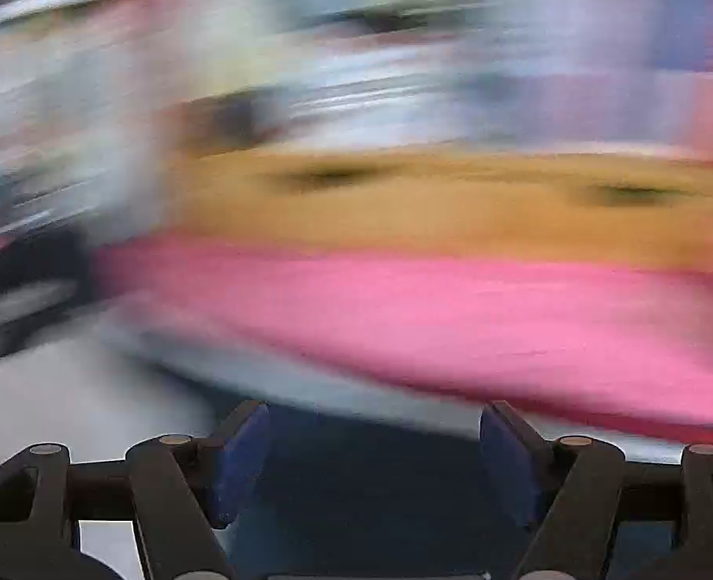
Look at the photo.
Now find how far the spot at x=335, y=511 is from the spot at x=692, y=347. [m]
About 0.260m, straight-line.
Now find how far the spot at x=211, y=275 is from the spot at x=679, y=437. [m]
About 0.348m, straight-line.
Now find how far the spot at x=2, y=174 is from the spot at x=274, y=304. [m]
About 0.335m, straight-line.
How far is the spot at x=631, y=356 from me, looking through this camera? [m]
About 0.348m from the camera.
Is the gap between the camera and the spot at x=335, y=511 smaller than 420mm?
yes
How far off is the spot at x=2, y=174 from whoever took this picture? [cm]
50.8cm, roughly.
